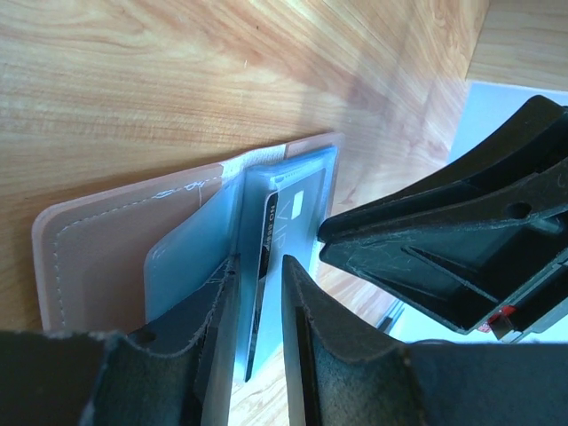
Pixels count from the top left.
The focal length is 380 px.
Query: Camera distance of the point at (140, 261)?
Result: 10.7 cm
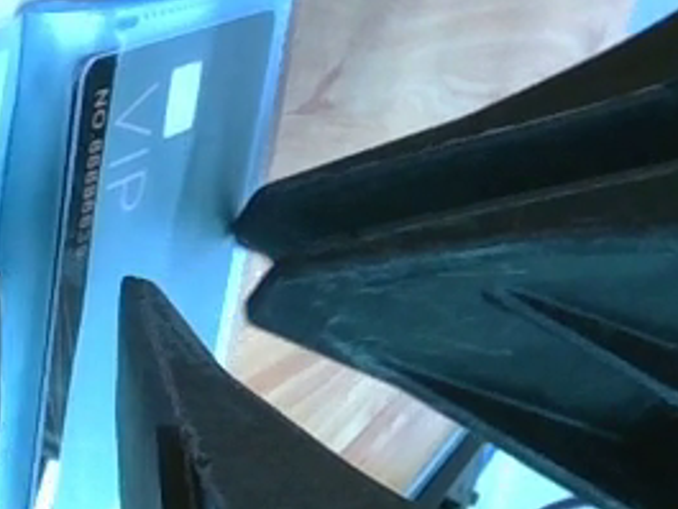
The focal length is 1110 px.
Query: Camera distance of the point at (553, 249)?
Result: 17.2 cm
